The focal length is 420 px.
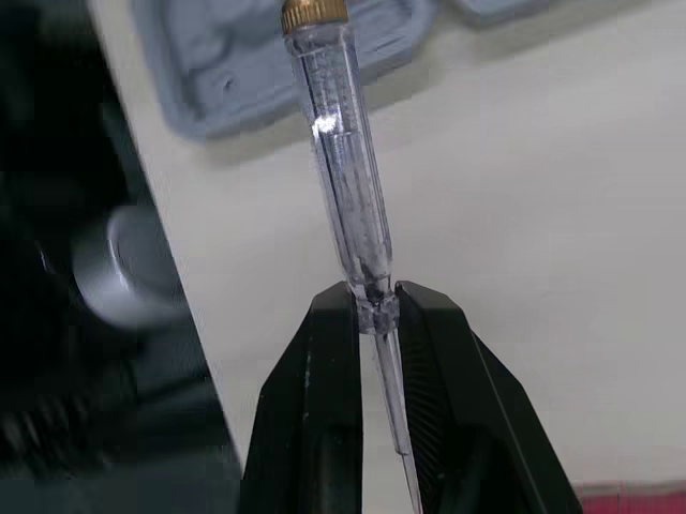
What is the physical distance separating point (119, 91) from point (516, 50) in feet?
0.599

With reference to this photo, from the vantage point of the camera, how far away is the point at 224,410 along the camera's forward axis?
203mm

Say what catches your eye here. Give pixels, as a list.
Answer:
- clear-handled screwdriver [340, 160]

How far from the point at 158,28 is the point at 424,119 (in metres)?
0.122

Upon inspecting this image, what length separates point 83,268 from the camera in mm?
271

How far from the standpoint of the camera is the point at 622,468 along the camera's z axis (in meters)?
0.162

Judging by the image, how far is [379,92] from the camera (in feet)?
0.563

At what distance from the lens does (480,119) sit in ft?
0.541

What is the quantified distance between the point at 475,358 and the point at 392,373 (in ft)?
0.116

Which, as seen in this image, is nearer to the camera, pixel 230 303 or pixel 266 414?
pixel 266 414

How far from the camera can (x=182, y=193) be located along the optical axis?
199 millimetres

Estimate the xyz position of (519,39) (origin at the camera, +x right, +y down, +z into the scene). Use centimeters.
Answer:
(6.7, -8.5, 15.9)

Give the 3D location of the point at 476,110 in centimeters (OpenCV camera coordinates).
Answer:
(5.2, -5.9, 16.5)

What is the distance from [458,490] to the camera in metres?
0.061

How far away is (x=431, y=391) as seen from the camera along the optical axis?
2.59 inches

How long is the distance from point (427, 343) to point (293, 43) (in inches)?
2.40

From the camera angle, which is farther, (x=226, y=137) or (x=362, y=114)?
(x=226, y=137)

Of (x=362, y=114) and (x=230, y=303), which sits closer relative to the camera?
(x=362, y=114)
